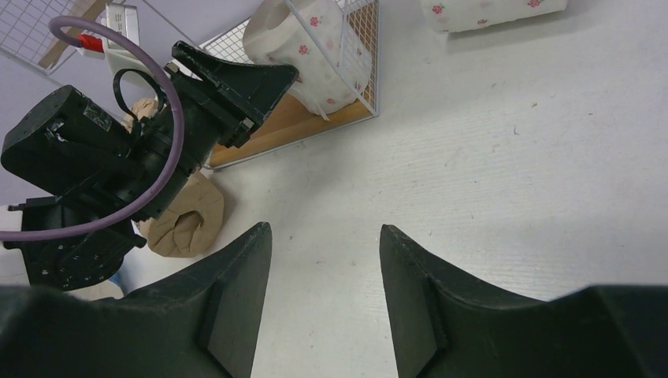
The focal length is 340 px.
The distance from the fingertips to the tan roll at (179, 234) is 350 mm.
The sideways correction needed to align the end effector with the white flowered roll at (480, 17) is 146 mm to the right.
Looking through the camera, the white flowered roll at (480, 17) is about 323 mm away.
